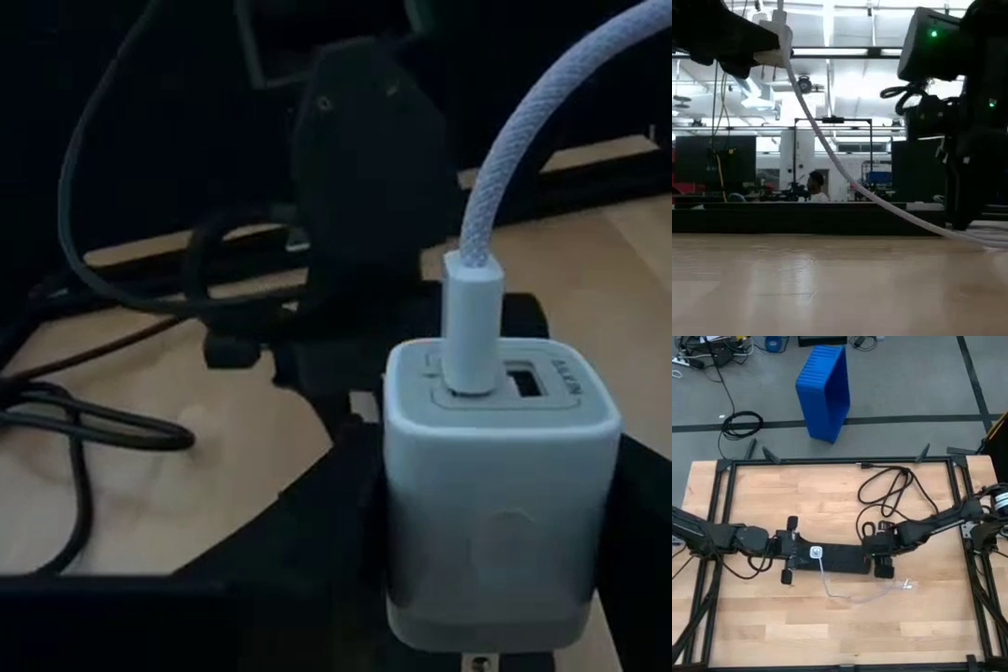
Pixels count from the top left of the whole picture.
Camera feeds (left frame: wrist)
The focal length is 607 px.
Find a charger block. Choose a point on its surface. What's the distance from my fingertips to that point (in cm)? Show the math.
Where the fingertips would meet: at (476, 447), depth ~ 11.0 cm
Charger block: at (495, 474), depth ~ 7.8 cm
Ahead = object depth - fingertip depth = 7.8 - 11.0 = -3.2 cm
Right of the fingertips ~ 0.0 cm
Down from the fingertips ~ -0.2 cm
Straight-line distance = sqrt(ahead**2 + right**2 + down**2) = sqrt((-3.2)**2 + 0.0**2 + (-0.2)**2) = 3.2 cm
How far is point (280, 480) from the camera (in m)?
0.38
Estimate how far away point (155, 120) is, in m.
1.02
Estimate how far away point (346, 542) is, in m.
0.07
